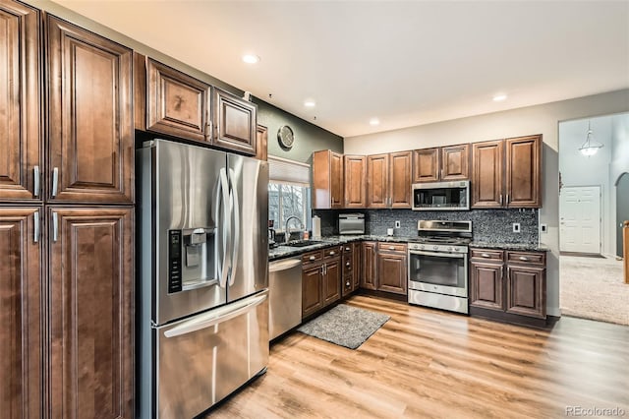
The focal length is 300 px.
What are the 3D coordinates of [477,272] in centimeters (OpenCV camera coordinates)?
(210, 82, 380)

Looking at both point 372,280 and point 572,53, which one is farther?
point 372,280

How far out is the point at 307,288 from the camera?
3477mm

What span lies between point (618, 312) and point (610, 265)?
4.41m

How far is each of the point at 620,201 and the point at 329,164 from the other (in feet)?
28.9

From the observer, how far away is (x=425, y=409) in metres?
2.05

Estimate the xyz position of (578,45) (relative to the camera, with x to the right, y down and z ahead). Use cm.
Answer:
(221, -137, 247)

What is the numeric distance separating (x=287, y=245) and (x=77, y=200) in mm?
2577

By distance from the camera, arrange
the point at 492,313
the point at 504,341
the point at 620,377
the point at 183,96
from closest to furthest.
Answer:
the point at 183,96 < the point at 620,377 < the point at 504,341 < the point at 492,313

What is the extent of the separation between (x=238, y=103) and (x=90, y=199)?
4.32ft

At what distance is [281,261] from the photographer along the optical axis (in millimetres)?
3012

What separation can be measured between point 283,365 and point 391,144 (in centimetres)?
390

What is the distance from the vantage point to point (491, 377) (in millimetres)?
2428

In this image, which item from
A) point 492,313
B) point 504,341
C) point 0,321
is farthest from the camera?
point 492,313

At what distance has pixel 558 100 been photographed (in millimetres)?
3781

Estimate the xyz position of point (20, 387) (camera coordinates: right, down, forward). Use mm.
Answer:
(-1335, 805, 1340)

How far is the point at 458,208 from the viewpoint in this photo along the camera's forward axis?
166 inches

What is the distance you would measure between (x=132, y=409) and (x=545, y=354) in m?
3.45

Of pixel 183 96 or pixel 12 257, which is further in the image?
pixel 183 96

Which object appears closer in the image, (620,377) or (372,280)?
(620,377)

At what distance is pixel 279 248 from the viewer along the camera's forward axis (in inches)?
138

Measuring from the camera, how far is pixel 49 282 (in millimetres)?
1429

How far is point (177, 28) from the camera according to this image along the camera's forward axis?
2.25m
